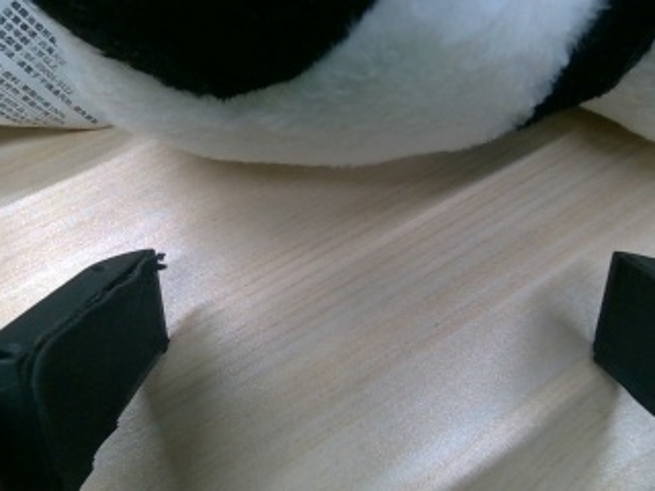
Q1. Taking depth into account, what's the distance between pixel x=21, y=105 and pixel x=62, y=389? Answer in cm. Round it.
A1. ~8 cm.

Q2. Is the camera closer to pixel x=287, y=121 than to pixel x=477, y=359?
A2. Yes.

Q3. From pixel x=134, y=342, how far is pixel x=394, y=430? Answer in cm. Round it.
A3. ~5 cm.

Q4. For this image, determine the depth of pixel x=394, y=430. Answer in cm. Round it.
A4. ~9 cm.

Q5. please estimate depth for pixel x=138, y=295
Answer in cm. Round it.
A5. ~8 cm.

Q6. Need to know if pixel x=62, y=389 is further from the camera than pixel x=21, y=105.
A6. No.

